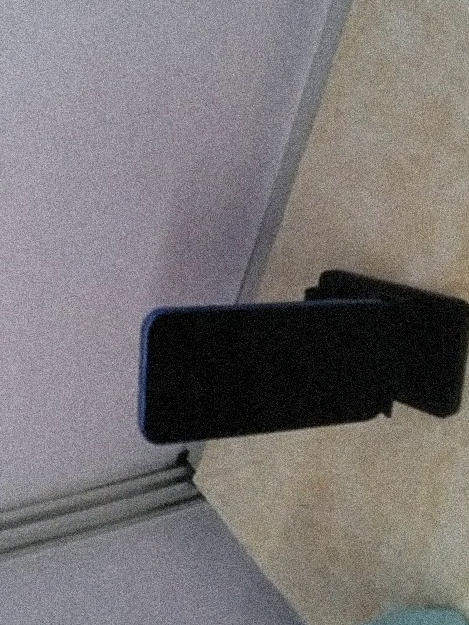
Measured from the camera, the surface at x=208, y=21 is 426mm away.
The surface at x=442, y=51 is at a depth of 388mm.
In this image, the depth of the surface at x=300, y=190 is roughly 493mm.
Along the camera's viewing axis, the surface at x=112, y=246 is 486mm out.
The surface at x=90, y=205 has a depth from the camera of 455mm.
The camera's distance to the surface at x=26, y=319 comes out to 478mm.
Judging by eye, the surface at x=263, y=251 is 548mm from the camera.
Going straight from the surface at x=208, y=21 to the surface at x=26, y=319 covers 232mm.
